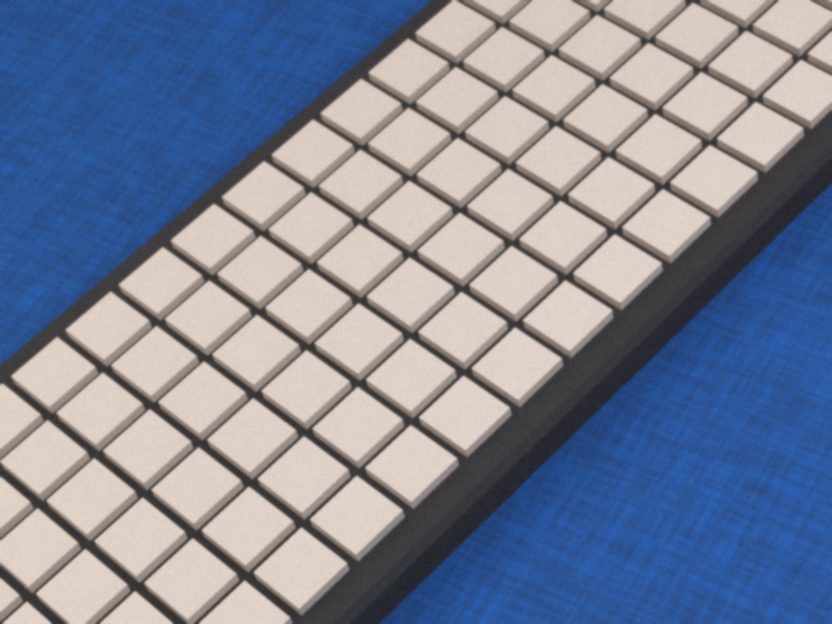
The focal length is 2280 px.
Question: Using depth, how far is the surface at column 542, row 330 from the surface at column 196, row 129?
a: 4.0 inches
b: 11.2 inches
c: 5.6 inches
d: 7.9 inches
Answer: c

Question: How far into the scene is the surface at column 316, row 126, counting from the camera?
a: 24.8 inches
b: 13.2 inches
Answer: a

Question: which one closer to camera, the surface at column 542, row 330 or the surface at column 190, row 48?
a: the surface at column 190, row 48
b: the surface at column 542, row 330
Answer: b

